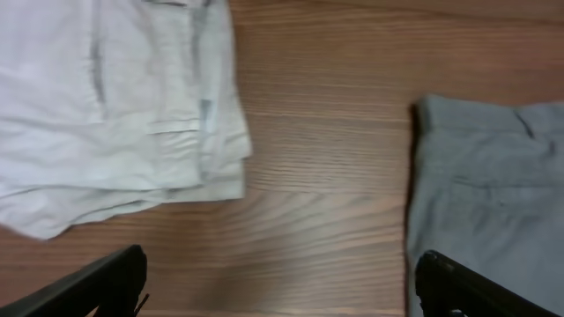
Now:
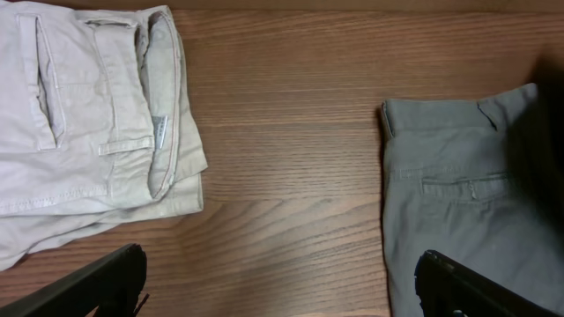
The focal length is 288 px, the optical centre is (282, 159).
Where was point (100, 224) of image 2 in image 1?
[143, 201]
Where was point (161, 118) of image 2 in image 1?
[209, 102]
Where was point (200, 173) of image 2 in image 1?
[243, 160]
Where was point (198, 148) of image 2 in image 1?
[243, 135]
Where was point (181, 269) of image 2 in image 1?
[218, 254]
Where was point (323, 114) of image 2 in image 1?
[366, 111]
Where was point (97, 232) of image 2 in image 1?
[139, 209]
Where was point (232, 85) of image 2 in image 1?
[277, 75]
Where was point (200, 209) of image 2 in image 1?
[241, 195]
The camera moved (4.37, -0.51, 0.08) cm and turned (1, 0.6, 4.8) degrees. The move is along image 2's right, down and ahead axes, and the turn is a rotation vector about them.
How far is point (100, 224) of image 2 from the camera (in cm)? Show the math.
Match in image 1: (143, 201)
Lens distortion: small
With the camera's turn undone = (143, 201) rotated by (-1, -0.6, -4.8) degrees = (143, 218)
Shift in x = 143 - 100 = 43 px
Pixels from centre = 143 - 282 = -139 px
Depth = (focal length * move right - pixels from centre * move ahead) / shift = (288 * 4.37 - (-139) * 0.08) / 43 = (1258.56 - (-11.12)) / 43 = 1269.68 / 43 = 29.5 cm
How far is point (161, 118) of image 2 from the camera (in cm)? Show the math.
Match in image 1: (209, 102)
Lens distortion: small
With the camera's turn undone = (209, 102) rotated by (-1, -0.6, -4.8) degrees = (202, 113)
Shift in x = 202 - 161 = 41 px
Pixels from centre = 202 - 282 = -80 px
Depth = (focal length * move right - pixels from centre * move ahead) / shift = (288 * 4.37 - (-80) * 0.08) / 41 = (1258.56 - (-6.4)) / 41 = 1264.96 / 41 = 30.9 cm
